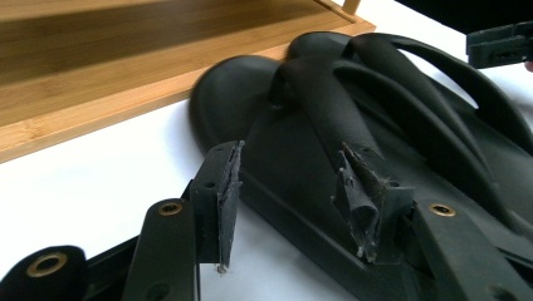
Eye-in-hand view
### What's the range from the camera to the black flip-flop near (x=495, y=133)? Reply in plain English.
Close to 23.6 cm.

